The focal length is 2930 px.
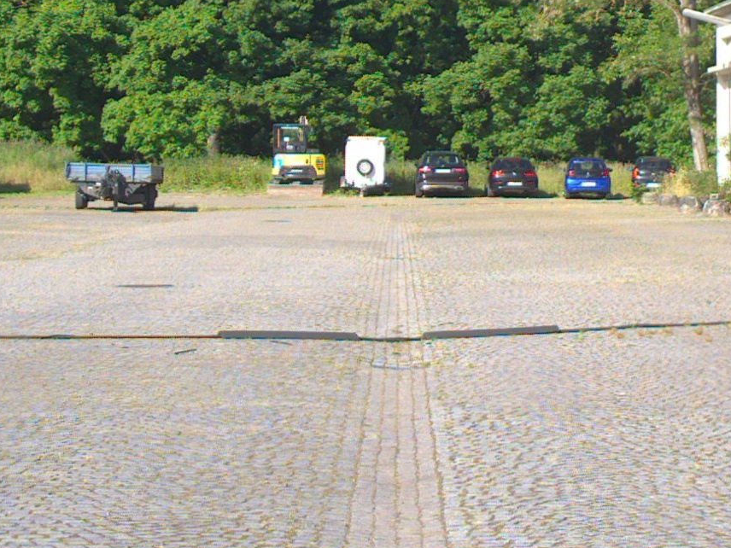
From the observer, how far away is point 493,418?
701 inches

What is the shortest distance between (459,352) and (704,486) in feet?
35.2

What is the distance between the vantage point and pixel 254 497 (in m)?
13.6

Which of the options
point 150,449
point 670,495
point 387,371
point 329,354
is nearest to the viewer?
point 670,495

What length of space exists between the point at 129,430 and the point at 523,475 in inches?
122

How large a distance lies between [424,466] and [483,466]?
1.15 ft

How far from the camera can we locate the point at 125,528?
12.2 m

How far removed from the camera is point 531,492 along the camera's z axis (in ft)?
45.0

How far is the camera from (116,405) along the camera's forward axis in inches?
733

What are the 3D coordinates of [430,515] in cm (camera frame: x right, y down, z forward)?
(29, 107, 1315)

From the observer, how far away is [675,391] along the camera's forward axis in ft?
64.7

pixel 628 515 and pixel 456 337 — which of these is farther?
pixel 456 337

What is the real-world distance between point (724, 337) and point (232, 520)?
1245cm

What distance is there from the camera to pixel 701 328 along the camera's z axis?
26.3m

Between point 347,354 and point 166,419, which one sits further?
point 347,354

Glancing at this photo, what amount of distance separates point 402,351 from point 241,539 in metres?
12.7

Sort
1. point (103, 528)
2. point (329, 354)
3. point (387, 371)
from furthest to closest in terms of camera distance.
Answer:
point (329, 354)
point (387, 371)
point (103, 528)

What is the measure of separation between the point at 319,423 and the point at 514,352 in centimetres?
677

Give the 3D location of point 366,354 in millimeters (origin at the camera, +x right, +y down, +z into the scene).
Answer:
(10, 657, 23980)

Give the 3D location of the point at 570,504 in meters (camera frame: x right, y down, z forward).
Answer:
(0.93, 1.04, 13.39)

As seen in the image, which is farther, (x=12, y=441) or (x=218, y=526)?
(x=12, y=441)

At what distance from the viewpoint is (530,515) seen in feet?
42.2

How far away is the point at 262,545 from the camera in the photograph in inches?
462
